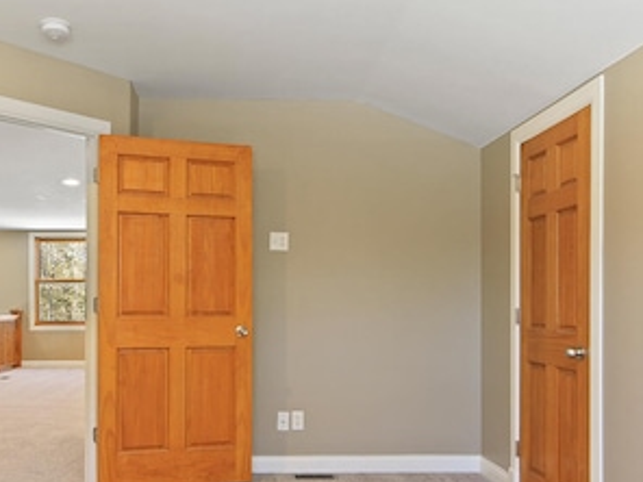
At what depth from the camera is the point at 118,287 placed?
324 cm

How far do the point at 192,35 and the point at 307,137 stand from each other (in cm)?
114

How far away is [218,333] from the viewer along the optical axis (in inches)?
136

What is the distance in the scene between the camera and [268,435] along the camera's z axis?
373 centimetres

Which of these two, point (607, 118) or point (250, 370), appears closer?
point (607, 118)

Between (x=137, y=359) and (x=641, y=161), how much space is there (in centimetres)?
248

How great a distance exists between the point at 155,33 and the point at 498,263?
2.27 metres

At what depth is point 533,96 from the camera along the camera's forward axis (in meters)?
3.25

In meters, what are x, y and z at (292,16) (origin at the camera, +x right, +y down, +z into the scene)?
(-0.15, -0.98, 2.86)

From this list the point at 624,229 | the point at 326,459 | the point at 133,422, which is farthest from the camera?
the point at 326,459

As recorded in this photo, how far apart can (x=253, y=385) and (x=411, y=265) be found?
4.05ft

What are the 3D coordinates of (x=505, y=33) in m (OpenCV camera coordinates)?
(0.74, -0.85, 2.82)

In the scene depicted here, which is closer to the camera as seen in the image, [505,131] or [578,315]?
[578,315]

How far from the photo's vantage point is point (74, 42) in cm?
298

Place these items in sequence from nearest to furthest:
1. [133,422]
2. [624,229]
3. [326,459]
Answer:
1. [624,229]
2. [133,422]
3. [326,459]

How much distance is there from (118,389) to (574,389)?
7.38 feet

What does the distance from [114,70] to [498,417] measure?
2.94m

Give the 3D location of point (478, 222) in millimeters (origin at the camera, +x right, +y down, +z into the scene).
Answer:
(951, -97, 4063)

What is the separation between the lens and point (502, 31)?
2807 mm

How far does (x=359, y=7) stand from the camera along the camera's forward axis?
2.81m

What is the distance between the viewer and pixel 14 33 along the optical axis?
2.84 meters

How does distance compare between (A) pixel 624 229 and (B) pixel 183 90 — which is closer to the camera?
(A) pixel 624 229

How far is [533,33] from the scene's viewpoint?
2.76 m
